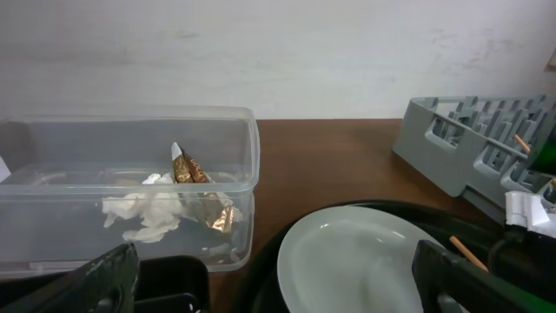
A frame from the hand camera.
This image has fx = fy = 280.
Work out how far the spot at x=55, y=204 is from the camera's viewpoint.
228 millimeters.
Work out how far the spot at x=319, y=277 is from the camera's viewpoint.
281 millimeters.
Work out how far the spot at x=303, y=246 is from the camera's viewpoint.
307 millimeters.
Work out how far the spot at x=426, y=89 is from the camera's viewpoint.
675 millimeters.
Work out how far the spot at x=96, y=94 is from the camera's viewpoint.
546 millimeters.
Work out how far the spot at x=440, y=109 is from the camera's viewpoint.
537 millimeters.
